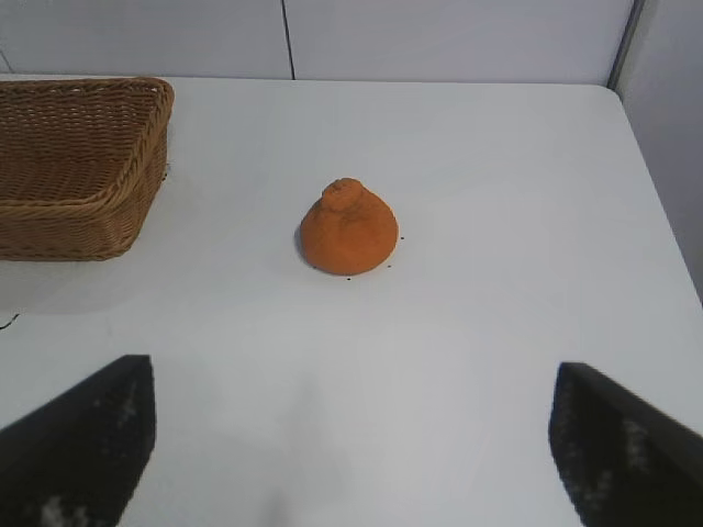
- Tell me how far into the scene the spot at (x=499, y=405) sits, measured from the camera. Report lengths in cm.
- Around 38.5 cm.
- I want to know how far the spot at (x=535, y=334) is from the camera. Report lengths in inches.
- Around 16.8 in.
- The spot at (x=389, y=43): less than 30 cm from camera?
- No.
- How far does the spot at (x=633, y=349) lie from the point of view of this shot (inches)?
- Around 16.4 in.
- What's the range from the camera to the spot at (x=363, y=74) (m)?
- Around 0.700 m.
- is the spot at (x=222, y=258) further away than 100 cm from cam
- No.
